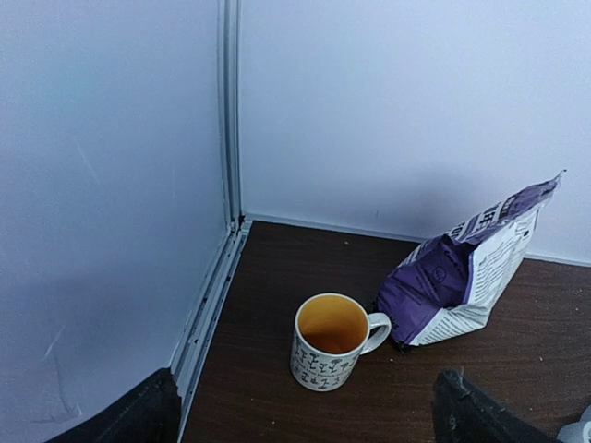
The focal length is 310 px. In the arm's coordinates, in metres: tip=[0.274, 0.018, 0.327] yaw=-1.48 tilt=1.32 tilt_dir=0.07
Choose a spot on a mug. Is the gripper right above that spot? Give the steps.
Mug: at (333, 325)
Where the gripper would land: below the image
Error right in the image ≈ 0.054 m
Error up in the image ≈ 0.190 m
Image right, in the arm's axes = (cos(yaw), sin(yaw)) = (cos(-1.48), sin(-1.48)) = (0.091, -0.996)
Image up, in the arm's axes = (-sin(yaw), cos(yaw)) = (0.996, 0.091)
Move = error right · image right + error up · image up = 0.054 · (0.091, -0.996) + 0.190 · (0.996, 0.091) = (0.194, -0.036) m
New position = tip + move = (0.274, 0.018) + (0.194, -0.036) = (0.468, -0.018) m
Distance to move = √(0.194² + (-0.036)²) = 0.197 m
Lined up (within 0.02 m)? 0.197 ≥ 0.02, so no
